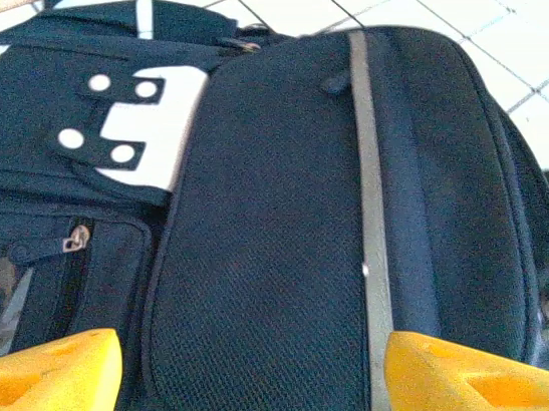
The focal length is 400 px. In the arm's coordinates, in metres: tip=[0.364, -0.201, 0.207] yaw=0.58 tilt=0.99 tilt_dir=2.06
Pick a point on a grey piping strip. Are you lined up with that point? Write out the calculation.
Grey piping strip: at (375, 265)
Where the gripper would land, going straight down: (227, 382)
Error right in the picture: about 0.058 m
Error up in the picture: about 0.042 m
Picture right, in the arm's axes = (cos(yaw), sin(yaw)) = (cos(0.58), sin(0.58)) = (0.836, 0.548)
Picture up, in the arm's axes = (-sin(yaw), cos(yaw)) = (-0.548, 0.836)
Move = error right * picture right + error up * picture up = 0.058 * (0.836, 0.548) + 0.042 * (-0.548, 0.836) = (0.025, 0.067) m
New position = tip + move = (0.364, -0.201) + (0.025, 0.067) = (0.389, -0.134) m
Distance to move = sqrt(0.025^2 + 0.067^2) = 0.072 m
Lined up (within 0.02 m)? 0.072 >= 0.02, so no
